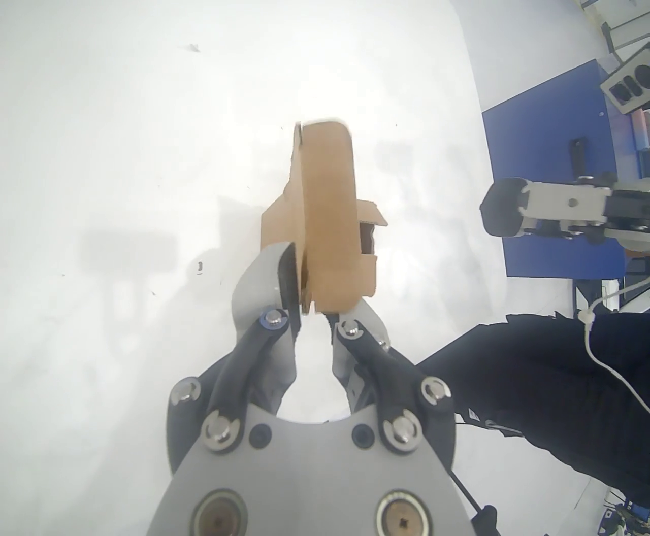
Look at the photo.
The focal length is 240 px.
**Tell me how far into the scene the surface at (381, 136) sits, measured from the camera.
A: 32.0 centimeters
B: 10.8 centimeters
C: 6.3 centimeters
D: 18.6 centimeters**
A

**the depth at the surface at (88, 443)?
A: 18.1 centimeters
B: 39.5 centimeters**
A

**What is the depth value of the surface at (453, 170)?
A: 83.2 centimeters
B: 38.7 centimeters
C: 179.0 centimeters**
B

